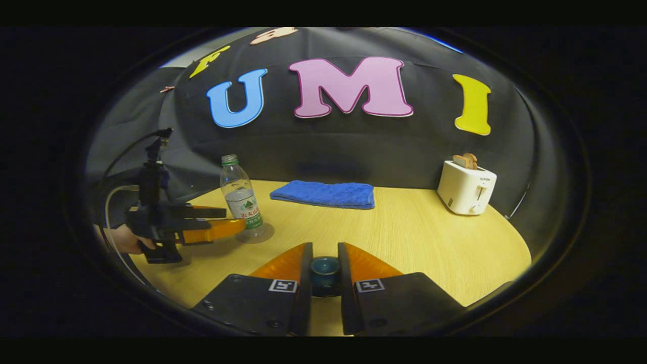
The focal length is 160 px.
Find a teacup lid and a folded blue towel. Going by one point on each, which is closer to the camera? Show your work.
Teacup lid: at (325, 270), depth: about 10.2 cm
Folded blue towel: at (323, 194), depth: about 50.8 cm
Compare the depths: 10.2 < 50.8
Answer: teacup lid
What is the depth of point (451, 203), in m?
0.375
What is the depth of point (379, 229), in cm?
34.8
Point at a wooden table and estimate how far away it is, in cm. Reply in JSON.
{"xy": [404, 238], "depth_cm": 30.8}
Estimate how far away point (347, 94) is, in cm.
42.9
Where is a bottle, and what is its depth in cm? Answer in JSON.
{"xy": [241, 197], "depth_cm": 27.3}
